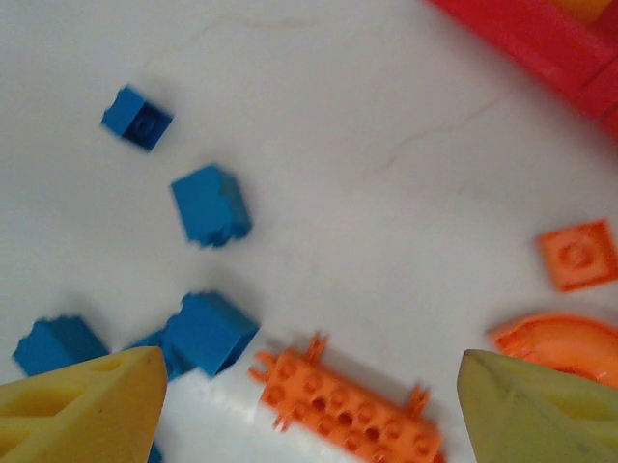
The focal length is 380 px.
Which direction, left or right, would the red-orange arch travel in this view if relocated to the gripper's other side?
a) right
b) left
b
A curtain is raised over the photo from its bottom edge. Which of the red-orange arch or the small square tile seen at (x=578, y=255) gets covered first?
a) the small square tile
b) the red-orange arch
b
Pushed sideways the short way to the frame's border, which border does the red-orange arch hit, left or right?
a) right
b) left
a
